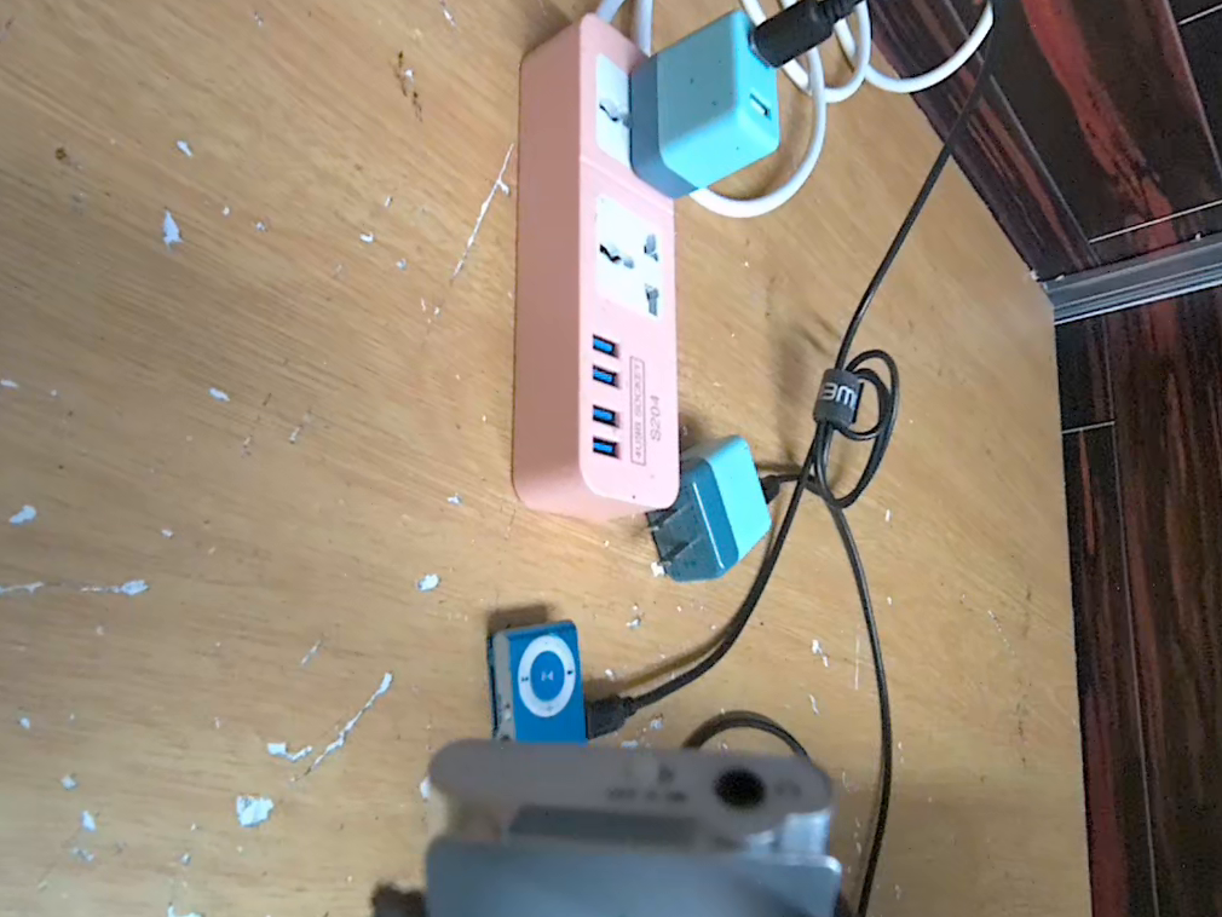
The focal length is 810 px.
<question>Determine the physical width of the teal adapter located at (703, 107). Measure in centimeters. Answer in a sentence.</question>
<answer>The teal adapter located at (703, 107) is approximately 5.1 centimeters in width.</answer>
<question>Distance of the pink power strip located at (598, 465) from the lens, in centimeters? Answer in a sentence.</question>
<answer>The pink power strip located at (598, 465) has a depth from the camera of 25.2 centimeters.</answer>
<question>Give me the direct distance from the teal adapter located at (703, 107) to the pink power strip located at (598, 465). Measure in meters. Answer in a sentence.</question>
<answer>The distance of the teal adapter located at (703, 107) from the pink power strip located at (598, 465) is about 0.115 meters.</answer>
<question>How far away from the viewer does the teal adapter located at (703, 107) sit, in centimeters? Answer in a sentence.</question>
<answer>The teal adapter located at (703, 107) is at a depth of 26.5 centimeters.</answer>
